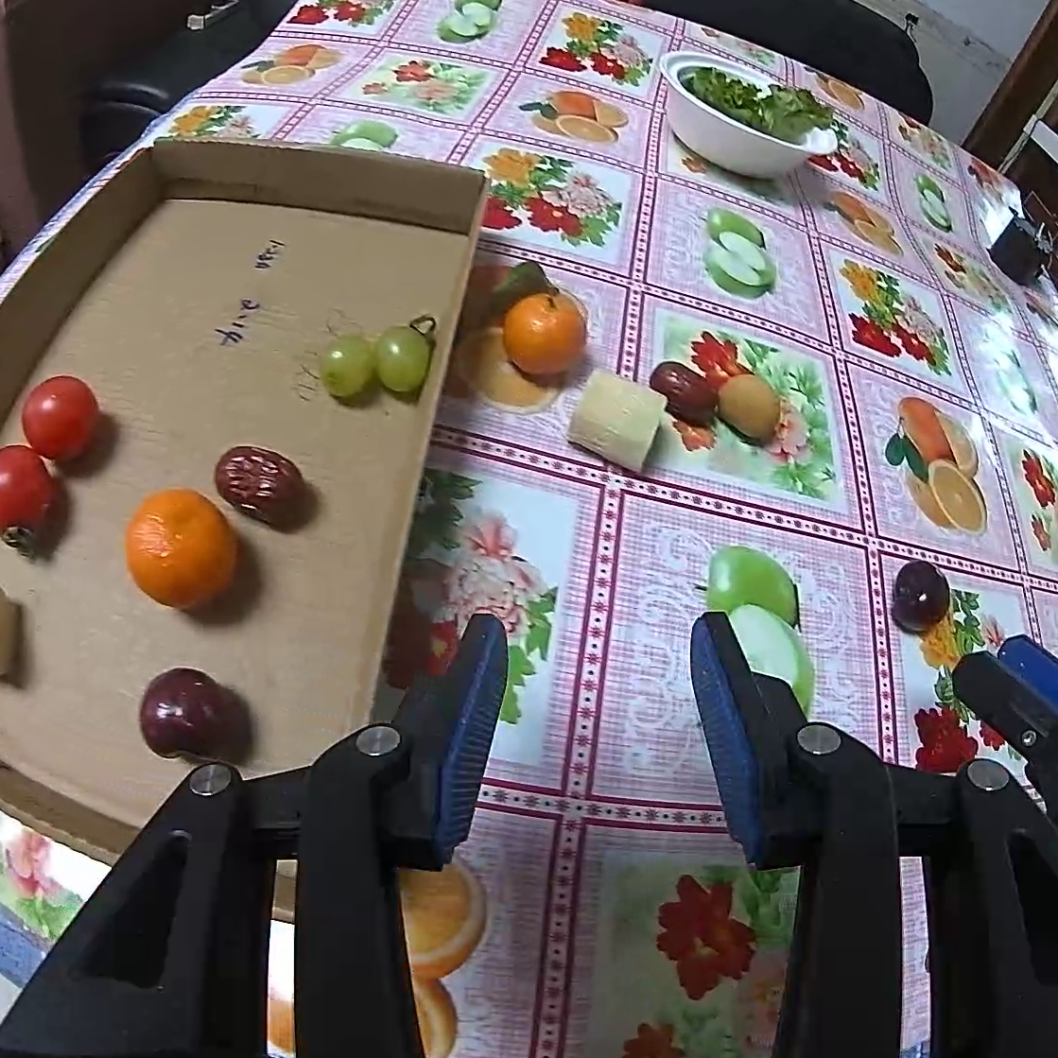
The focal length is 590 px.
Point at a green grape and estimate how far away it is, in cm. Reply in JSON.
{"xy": [350, 363], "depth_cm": 19.7}
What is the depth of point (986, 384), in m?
0.349
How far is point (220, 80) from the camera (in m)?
0.307
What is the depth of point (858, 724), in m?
0.195
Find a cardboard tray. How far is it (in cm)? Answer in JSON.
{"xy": [134, 300], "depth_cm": 19.9}
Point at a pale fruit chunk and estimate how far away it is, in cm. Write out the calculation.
Pixel: (617, 415)
Edge pixels: (578, 402), (655, 435)
Apparent span = √((655 − 578)² + (435 − 402)²) = 84 px
Real span ≈ 3.1 cm
Distance = focal length × real span ÷ apparent span = 590 × 3.1 ÷ 84 = 21.8 cm
